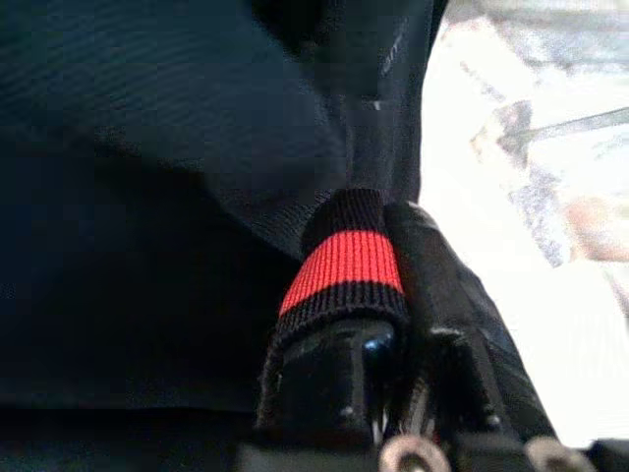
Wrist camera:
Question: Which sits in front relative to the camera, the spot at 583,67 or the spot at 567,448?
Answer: The spot at 567,448 is closer.

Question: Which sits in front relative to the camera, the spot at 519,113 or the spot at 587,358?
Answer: The spot at 587,358 is closer.

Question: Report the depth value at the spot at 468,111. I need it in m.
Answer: 0.881 metres or so.

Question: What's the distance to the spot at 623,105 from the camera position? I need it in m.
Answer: The spot at 623,105 sits about 0.840 metres away.

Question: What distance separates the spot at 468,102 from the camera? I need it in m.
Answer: About 0.890 metres.

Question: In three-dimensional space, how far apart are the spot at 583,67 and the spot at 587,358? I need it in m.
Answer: roughly 0.647 metres

